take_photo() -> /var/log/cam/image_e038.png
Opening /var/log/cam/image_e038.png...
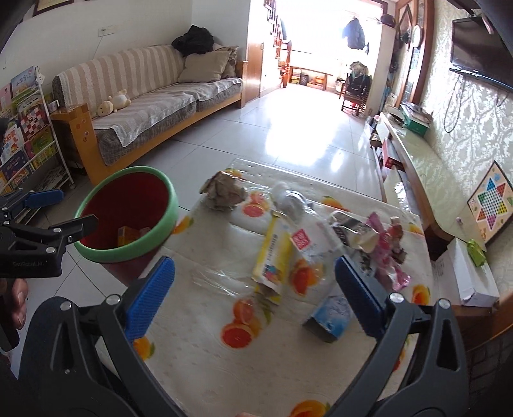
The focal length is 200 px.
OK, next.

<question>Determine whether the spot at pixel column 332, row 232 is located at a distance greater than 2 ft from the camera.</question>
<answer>no</answer>
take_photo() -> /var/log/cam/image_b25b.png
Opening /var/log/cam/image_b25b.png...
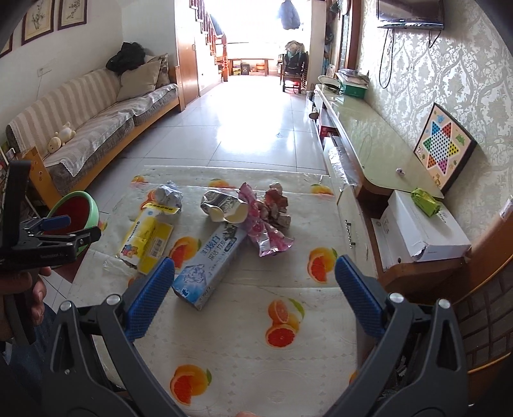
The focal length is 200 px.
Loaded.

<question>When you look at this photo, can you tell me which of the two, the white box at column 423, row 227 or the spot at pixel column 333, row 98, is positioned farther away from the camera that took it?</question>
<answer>the spot at pixel column 333, row 98</answer>
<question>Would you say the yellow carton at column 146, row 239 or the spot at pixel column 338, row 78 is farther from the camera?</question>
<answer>the spot at pixel column 338, row 78</answer>
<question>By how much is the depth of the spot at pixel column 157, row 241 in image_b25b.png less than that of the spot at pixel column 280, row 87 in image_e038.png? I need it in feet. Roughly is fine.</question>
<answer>10 ft</answer>
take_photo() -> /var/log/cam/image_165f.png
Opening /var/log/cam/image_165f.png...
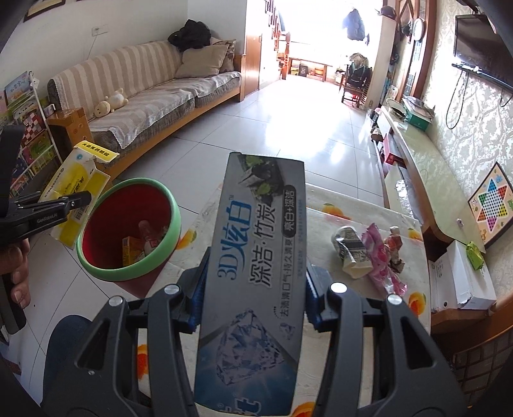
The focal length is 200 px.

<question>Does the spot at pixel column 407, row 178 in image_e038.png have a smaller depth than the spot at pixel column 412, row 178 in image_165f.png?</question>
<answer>no</answer>
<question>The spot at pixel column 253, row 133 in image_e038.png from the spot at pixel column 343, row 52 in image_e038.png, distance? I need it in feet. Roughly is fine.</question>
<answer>roughly 11 ft</answer>
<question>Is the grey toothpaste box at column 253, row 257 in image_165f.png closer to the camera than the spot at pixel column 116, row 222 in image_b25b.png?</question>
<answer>yes</answer>
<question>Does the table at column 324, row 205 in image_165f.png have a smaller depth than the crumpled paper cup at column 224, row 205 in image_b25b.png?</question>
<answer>no</answer>
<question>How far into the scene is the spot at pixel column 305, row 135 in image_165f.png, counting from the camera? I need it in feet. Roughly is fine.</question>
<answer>roughly 5 ft</answer>
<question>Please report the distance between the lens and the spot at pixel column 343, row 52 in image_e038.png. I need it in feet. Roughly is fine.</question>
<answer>roughly 10 ft</answer>
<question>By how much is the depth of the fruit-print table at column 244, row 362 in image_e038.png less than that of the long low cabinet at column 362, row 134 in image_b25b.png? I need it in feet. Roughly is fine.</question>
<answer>2 ft</answer>
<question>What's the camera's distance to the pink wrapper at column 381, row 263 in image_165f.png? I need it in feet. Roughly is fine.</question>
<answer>roughly 1 ft</answer>
